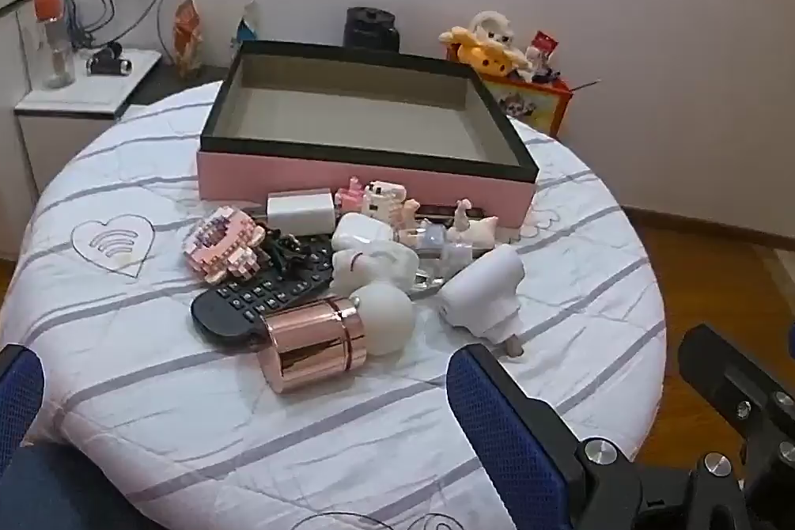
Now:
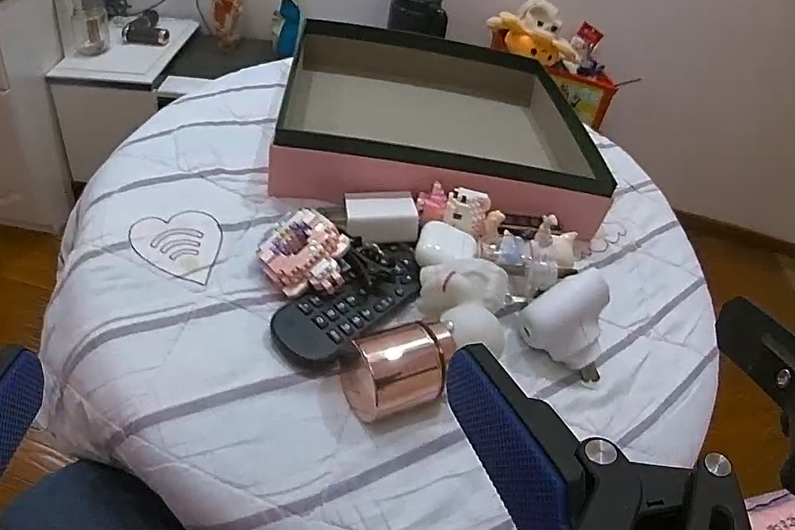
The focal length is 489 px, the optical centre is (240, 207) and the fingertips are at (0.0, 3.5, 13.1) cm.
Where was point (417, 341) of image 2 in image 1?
[321, 315]
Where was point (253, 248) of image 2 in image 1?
[180, 243]
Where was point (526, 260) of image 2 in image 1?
[442, 244]
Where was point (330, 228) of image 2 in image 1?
[246, 220]
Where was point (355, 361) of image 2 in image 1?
[266, 337]
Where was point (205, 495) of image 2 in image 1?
[131, 462]
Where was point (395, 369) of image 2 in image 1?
[300, 342]
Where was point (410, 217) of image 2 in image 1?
[327, 210]
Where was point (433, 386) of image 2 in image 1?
[340, 359]
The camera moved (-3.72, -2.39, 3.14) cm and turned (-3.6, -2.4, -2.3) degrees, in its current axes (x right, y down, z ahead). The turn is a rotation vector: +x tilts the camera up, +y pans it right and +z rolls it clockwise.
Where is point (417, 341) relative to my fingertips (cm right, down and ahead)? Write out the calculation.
In image 1: (321, 315)
Lens distortion: too large to triangulate
Depth by eye ≈ 23.0 cm
Right of the camera ≈ 9.0 cm
Down from the camera ≈ 6.8 cm
Offset = (right, down, depth) - fingertips = (9.0, 6.8, 23.0) - (0.0, 3.5, 13.1) = (9.0, 3.3, 9.9) cm
Between the fingers? no
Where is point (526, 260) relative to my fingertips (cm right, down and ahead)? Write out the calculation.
In image 1: (442, 244)
Lens distortion: too large to triangulate
Depth by eye ≈ 28.6 cm
Right of the camera ≈ 19.2 cm
Down from the camera ≈ 3.6 cm
Offset = (right, down, depth) - fingertips = (19.2, 3.6, 28.6) - (0.0, 3.5, 13.1) = (19.2, 0.1, 15.5) cm
Between the fingers? no
